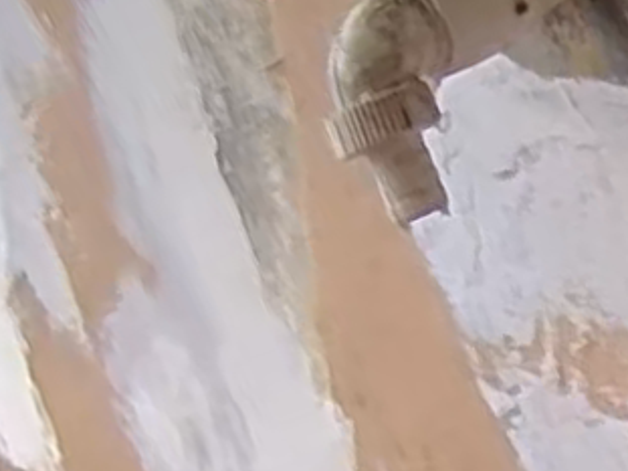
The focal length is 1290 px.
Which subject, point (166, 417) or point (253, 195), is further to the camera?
point (166, 417)

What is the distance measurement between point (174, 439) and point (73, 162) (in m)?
0.164

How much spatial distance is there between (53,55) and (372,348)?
0.241m

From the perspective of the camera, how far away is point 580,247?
380 mm

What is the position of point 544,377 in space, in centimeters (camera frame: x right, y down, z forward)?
(7.6, 4.7, 42.6)

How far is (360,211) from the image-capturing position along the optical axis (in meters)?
0.476

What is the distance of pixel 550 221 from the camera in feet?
1.263

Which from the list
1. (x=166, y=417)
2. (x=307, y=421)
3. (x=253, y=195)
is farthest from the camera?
(x=166, y=417)

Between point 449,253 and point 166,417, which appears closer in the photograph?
point 449,253

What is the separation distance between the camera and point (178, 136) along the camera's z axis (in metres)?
0.574

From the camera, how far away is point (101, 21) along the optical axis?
0.589 metres

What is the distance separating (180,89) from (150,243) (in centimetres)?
12.0

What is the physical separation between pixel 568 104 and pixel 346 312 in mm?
179

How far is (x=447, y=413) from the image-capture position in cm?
48.3

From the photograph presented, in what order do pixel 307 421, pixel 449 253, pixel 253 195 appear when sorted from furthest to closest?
pixel 307 421, pixel 253 195, pixel 449 253

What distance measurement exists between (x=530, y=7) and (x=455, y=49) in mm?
21

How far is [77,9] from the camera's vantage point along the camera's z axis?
598 mm

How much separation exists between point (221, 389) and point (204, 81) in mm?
188

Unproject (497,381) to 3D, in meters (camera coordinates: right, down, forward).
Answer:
(0.064, 0.050, 0.449)

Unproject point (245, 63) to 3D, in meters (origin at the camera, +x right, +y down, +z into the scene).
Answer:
(-0.026, -0.065, 0.494)

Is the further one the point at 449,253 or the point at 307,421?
the point at 307,421

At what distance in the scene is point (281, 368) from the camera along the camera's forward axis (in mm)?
596

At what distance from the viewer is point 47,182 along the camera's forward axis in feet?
2.369
